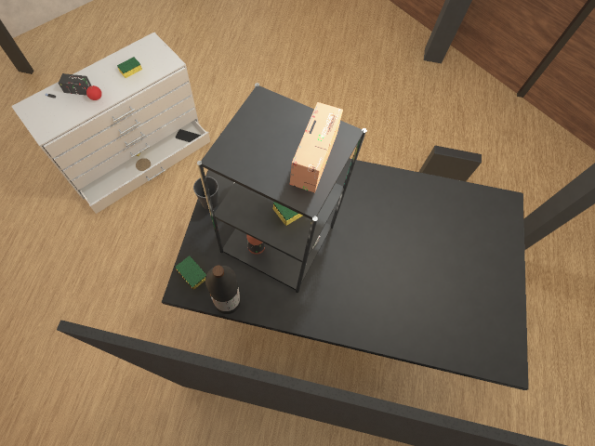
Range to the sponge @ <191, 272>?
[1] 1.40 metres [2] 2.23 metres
1
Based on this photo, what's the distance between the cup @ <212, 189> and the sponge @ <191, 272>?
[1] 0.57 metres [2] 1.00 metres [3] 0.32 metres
3
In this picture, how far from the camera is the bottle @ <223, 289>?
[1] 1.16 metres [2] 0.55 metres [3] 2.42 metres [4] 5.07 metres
1
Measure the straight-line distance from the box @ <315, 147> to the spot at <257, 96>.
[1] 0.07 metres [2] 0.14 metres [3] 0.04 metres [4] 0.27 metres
4
